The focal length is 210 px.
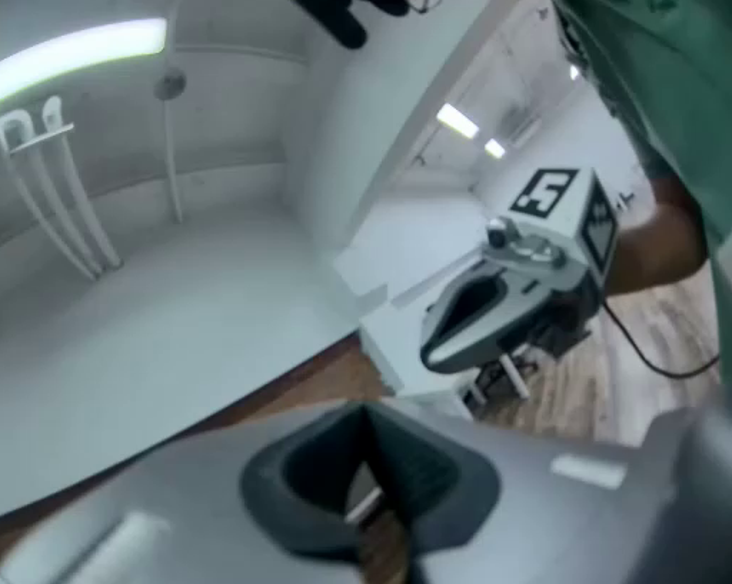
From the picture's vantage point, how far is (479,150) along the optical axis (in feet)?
14.38

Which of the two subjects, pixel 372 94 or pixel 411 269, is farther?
pixel 411 269

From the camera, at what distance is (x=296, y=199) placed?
2075 millimetres

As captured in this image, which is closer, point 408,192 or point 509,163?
point 408,192

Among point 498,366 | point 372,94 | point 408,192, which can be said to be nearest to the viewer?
point 372,94

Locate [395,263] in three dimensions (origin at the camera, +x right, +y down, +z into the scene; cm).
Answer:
(35.9, -35.0, 260.4)

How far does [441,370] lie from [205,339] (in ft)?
5.43

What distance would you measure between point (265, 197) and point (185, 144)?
98.4 centimetres

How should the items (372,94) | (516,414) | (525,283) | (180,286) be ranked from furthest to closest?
(516,414), (180,286), (372,94), (525,283)

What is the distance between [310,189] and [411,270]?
1.51m

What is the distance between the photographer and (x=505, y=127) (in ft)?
13.69

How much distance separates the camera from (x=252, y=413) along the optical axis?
4.257 feet

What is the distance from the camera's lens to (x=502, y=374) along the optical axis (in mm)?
2102

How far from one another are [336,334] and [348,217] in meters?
0.98

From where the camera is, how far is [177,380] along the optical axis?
1.07 metres

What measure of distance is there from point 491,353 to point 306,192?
7.022ft

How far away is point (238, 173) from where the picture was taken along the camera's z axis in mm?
1681

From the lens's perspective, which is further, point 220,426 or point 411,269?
point 411,269

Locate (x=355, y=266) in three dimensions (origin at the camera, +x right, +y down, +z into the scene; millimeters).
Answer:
(-98, -236, 1954)

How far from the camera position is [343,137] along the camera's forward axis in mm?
1373

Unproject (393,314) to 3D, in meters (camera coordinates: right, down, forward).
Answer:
(0.271, 0.223, 2.069)

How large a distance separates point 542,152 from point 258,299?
6.57 metres

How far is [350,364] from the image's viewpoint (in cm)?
183.8
